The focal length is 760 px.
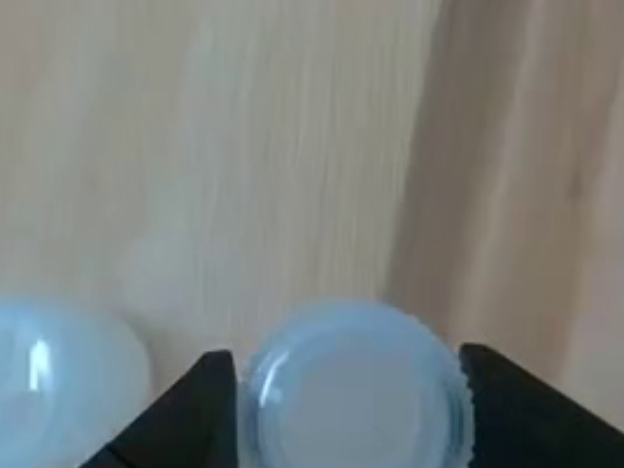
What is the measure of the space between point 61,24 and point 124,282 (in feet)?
0.231

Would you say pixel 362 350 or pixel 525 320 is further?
pixel 525 320

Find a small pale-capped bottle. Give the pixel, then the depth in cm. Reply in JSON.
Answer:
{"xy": [357, 420], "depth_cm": 9.9}

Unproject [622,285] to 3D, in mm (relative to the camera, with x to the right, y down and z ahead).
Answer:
(134, 23, 335)

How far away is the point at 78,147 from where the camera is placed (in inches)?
7.49

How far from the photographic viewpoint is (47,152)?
7.48 inches

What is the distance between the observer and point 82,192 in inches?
7.42

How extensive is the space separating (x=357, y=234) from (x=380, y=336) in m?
0.089

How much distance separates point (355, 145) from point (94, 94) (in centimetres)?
6.8

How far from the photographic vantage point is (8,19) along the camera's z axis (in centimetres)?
19.6

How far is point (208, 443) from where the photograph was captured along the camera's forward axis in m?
0.077

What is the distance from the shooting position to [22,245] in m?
0.186

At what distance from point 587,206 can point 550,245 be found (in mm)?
24

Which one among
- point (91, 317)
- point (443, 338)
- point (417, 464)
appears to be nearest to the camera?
point (417, 464)

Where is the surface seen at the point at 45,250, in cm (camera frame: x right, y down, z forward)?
(-6.7, 0.4, 18.6)

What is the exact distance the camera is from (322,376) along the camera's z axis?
0.099m

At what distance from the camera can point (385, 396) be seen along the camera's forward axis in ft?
0.326

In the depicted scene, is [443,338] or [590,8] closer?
[443,338]
